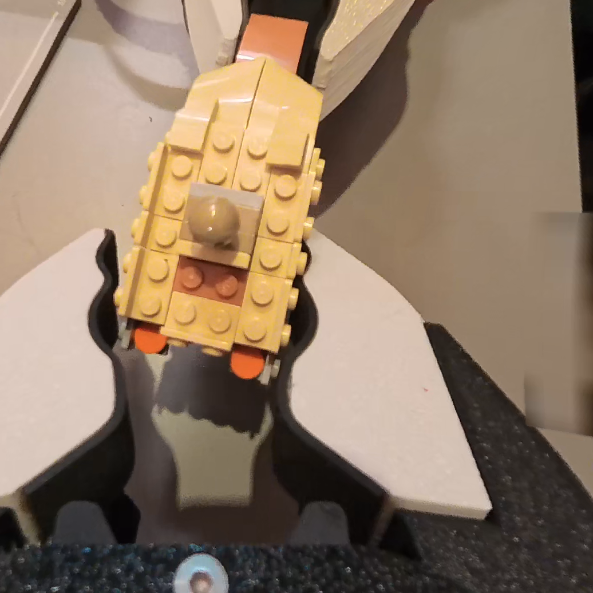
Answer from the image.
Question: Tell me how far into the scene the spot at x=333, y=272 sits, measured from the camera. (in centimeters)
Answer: 10.9 centimeters

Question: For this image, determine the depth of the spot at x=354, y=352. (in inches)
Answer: 3.5 inches

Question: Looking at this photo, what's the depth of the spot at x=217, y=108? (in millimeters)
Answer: 105 millimeters

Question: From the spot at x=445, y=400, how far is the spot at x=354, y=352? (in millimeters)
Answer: 16 millimeters

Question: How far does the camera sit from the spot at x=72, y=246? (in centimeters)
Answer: 10.5 centimeters

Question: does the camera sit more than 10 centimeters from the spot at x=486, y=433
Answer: no

